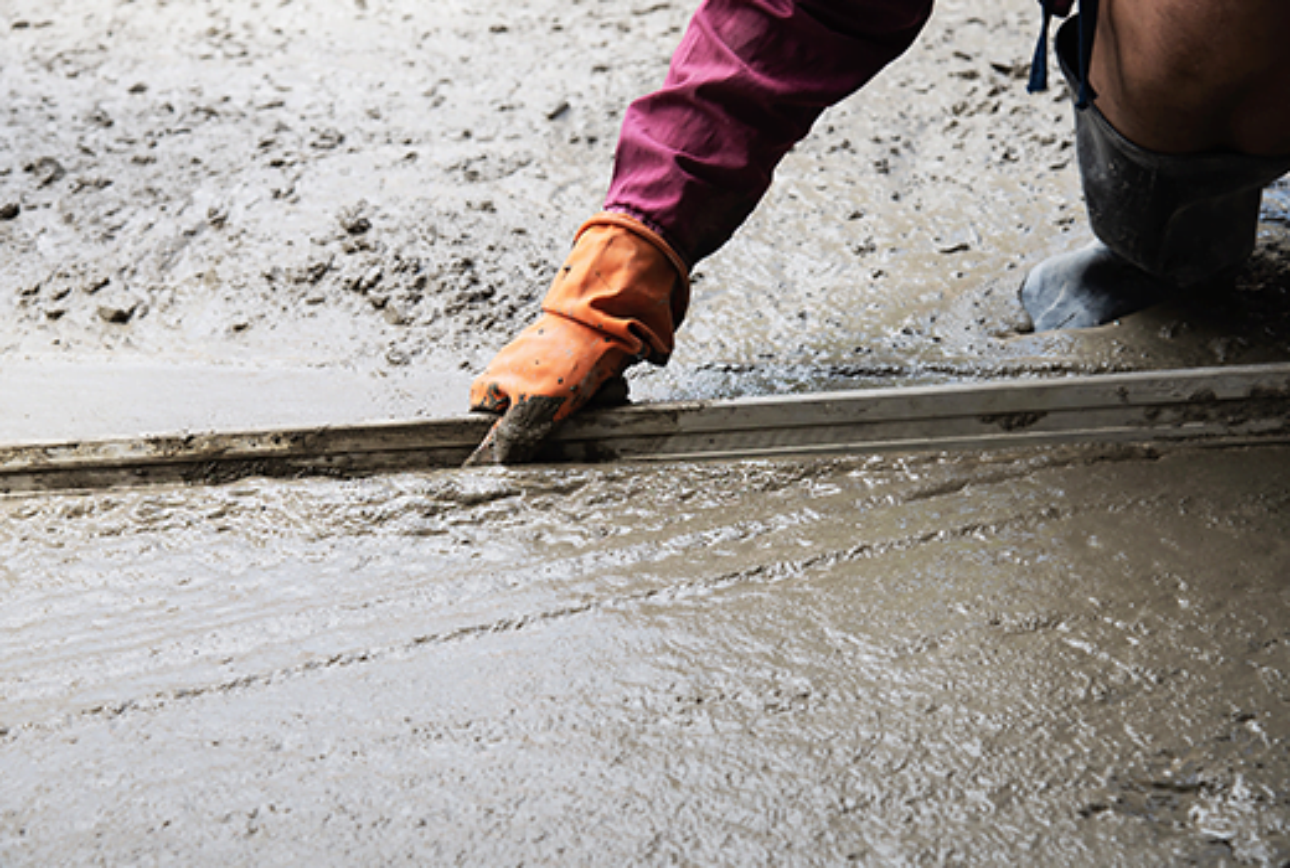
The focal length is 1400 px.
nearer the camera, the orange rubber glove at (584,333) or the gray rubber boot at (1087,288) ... orange rubber glove
